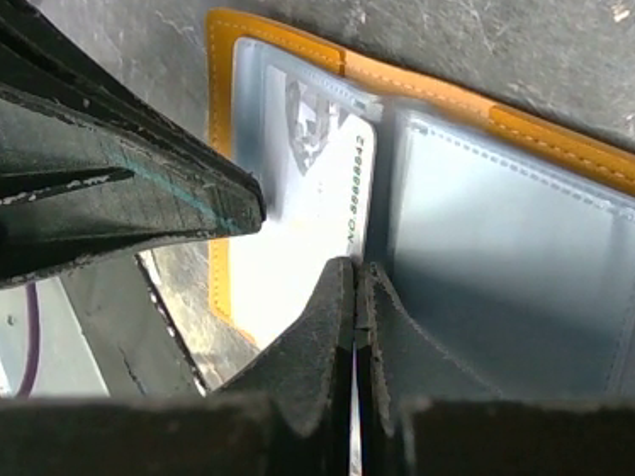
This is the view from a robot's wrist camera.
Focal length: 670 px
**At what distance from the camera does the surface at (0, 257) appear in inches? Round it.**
around 7 inches

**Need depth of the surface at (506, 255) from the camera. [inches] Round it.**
around 5 inches

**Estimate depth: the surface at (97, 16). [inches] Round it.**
around 11 inches

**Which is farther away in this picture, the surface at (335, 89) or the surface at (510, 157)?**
the surface at (335, 89)

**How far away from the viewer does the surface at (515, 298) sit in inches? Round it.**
around 5 inches

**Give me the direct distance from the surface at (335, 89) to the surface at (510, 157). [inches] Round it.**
around 2 inches

